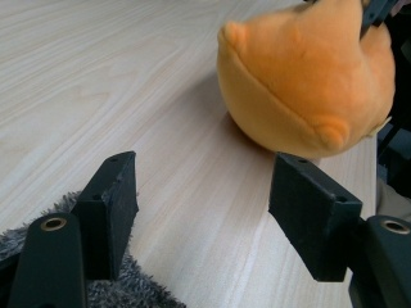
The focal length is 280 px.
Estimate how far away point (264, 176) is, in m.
0.215
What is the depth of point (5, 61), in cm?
22.6
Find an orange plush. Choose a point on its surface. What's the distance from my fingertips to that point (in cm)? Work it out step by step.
Where the fingertips would meet: at (203, 172), depth ≈ 11.4 cm
Orange plush: at (298, 77), depth ≈ 16.7 cm
Forward = object depth − fingertip depth = 16.7 − 11.4 = 5.3 cm
Right of the fingertips ≈ 6.2 cm
Down from the fingertips ≈ -5.4 cm
Total distance = √(forward² + right² + down²) = √(5.3² + 6.2² + (-5.4)²) = 9.8 cm
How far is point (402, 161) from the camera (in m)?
1.398
